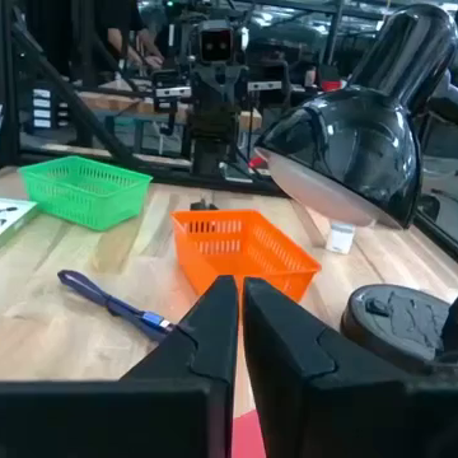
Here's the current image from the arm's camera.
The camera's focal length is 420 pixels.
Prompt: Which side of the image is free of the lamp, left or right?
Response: left

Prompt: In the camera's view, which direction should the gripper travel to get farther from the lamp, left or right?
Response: left

